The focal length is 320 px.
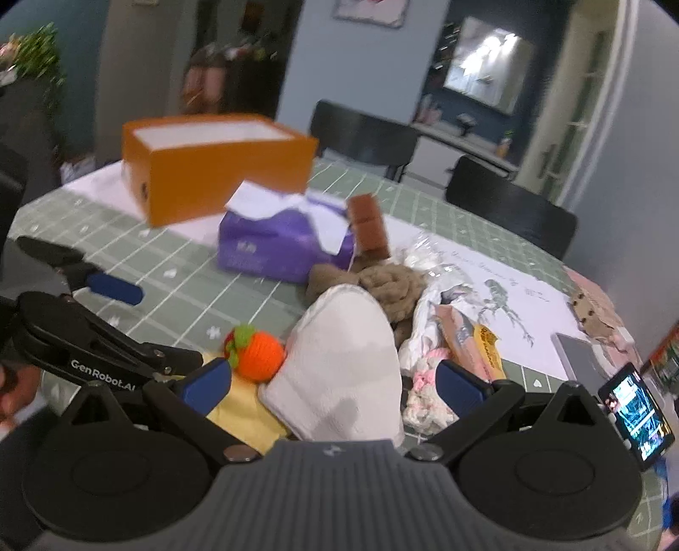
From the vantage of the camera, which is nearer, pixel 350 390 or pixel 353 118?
pixel 350 390

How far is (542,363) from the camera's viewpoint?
1.224 feet

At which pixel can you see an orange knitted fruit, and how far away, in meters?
(255, 352), 0.243 meters

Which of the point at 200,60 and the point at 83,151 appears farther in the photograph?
the point at 200,60

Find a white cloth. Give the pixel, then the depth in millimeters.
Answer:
[344,365], 241 millimeters

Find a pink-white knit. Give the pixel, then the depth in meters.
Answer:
(425, 402), 0.252 meters

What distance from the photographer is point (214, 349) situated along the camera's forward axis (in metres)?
0.277

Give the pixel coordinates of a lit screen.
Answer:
(636,410)

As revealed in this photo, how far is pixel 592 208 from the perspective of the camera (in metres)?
0.871

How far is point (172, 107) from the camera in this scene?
2263 millimetres

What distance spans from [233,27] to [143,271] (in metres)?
3.403

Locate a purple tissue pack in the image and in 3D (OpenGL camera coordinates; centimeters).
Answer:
(279, 241), at (-6.0, 4.8, -33.3)

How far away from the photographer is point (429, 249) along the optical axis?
1.386 ft

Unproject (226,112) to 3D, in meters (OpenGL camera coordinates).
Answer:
(-1.085, 1.735, -2.692)

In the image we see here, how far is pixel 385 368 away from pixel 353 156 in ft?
3.393

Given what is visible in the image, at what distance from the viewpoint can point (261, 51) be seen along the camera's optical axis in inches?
105.27

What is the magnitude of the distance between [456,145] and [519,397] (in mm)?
2164

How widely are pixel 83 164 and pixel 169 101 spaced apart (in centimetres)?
127.0

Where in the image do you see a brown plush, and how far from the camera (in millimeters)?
(382, 284), 335 millimeters

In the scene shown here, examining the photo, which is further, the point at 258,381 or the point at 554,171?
the point at 554,171

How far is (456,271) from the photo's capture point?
0.388 meters

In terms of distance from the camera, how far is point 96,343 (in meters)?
0.121

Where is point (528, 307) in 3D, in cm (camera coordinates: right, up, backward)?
(33.7, -3.6, -48.4)
